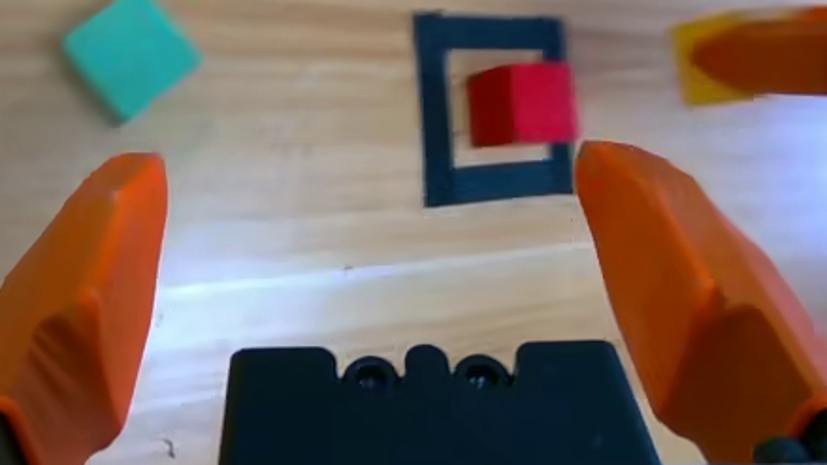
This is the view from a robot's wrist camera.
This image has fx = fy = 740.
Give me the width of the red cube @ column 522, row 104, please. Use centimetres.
5.2 centimetres

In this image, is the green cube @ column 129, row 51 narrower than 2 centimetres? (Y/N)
N

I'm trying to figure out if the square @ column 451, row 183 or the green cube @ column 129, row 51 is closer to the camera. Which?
The green cube

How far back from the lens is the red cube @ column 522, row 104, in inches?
14.3 inches

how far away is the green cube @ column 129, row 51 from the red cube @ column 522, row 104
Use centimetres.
18.9 centimetres

